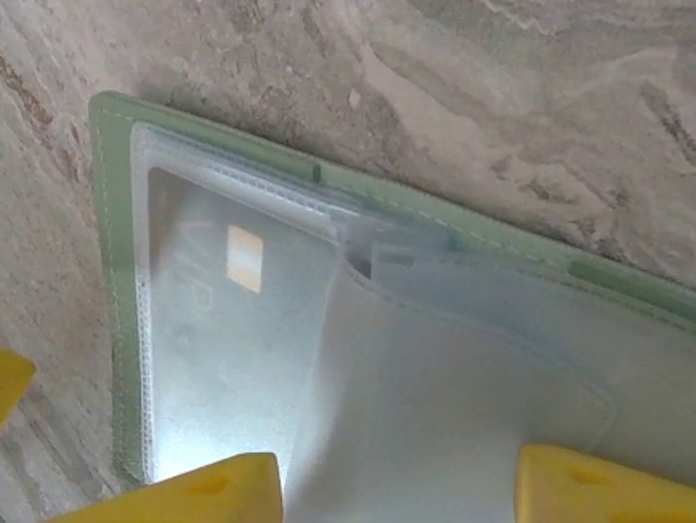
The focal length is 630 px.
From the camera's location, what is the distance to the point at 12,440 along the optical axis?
0.802ft

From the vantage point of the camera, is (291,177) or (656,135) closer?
(656,135)

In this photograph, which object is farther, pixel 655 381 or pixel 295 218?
pixel 295 218

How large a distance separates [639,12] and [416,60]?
32mm

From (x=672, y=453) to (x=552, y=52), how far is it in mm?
55

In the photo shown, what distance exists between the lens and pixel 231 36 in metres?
0.115

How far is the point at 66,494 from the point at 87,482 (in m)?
0.021

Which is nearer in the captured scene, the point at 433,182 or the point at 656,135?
the point at 656,135

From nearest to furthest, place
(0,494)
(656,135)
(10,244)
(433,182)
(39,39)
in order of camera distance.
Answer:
1. (656,135)
2. (433,182)
3. (39,39)
4. (10,244)
5. (0,494)

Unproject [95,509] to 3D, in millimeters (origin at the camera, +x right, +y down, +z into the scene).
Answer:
(-29, 29, 76)

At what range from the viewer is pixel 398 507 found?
10.7 cm

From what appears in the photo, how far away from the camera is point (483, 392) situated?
0.092 metres

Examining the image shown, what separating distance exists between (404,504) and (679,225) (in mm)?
64

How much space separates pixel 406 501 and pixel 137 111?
88 millimetres

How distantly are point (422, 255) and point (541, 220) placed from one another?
18 millimetres

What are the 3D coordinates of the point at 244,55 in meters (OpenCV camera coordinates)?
(-0.019, -0.037, 0.114)

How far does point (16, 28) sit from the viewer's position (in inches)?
6.37

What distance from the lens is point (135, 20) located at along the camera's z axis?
13.1 centimetres

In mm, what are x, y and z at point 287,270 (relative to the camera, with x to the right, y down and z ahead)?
(-10, 1, 108)

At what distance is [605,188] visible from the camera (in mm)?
79

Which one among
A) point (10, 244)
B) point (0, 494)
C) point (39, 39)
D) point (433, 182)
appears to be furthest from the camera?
point (0, 494)

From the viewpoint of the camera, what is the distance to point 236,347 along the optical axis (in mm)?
123

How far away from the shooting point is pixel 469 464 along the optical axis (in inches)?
3.85
